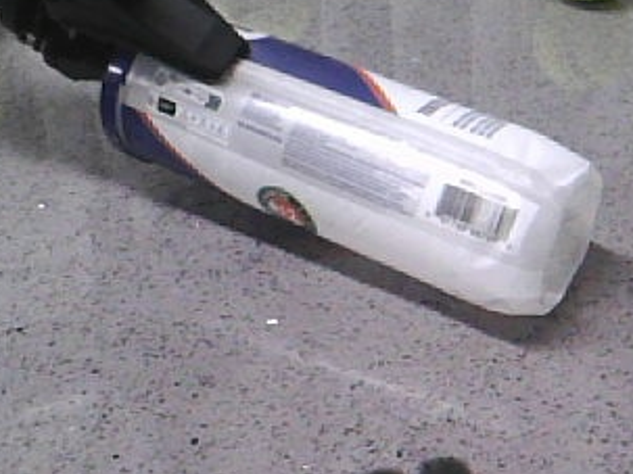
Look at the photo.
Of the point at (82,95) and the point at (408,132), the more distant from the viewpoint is the point at (82,95).
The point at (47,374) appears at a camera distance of 418 millimeters.
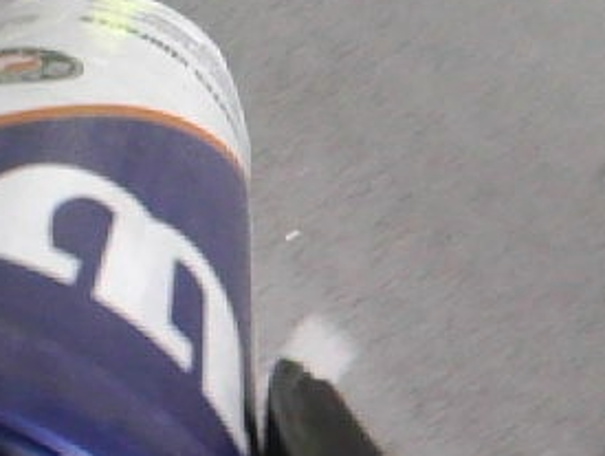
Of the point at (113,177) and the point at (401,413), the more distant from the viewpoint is the point at (401,413).
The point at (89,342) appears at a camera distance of 93 millimeters.
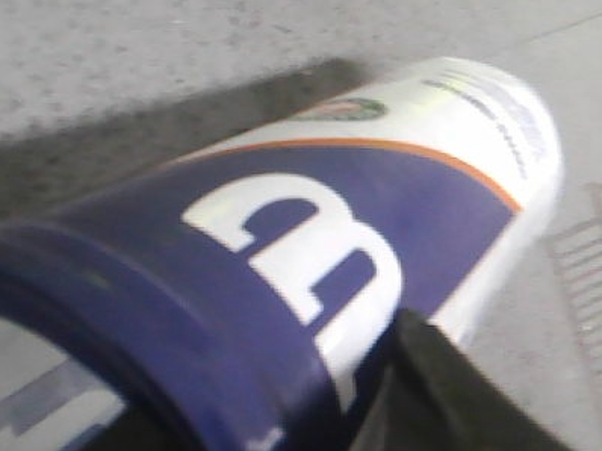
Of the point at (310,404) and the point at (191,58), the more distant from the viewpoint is the point at (191,58).
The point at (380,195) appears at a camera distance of 138 millimeters.
